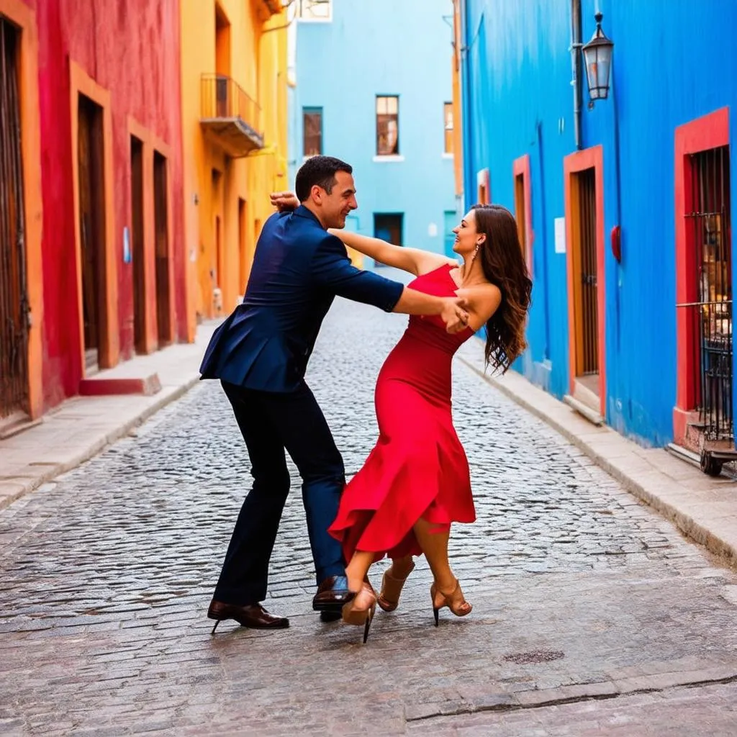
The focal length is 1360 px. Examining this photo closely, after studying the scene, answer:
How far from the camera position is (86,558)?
6.64 m

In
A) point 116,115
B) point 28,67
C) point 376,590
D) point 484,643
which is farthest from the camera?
point 116,115

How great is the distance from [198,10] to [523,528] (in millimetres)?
20883

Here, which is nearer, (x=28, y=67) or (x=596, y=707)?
(x=596, y=707)

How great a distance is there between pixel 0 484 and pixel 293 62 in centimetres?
4044

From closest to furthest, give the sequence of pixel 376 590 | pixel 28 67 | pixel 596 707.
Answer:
pixel 596 707
pixel 376 590
pixel 28 67

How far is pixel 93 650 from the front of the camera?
503 cm

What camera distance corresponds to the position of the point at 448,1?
4638 cm

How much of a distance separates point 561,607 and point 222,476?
3.99m

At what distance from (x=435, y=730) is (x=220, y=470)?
215 inches

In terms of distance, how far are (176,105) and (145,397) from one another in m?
11.1

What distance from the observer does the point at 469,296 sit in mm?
5121

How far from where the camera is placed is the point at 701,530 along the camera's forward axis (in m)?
6.66

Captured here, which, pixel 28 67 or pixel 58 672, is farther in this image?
pixel 28 67

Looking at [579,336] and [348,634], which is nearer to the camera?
[348,634]

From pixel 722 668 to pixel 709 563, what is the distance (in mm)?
1773

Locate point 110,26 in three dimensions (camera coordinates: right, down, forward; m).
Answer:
(-3.23, -4.28, 16.98)

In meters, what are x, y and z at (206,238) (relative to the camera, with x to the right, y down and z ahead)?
(-3.32, -2.67, 27.92)

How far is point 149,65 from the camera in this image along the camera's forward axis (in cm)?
2025

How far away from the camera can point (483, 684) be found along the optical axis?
14.5 ft

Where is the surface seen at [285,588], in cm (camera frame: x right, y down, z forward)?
(-36, 96, 590)

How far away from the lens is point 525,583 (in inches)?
233

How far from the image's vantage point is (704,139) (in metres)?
8.41
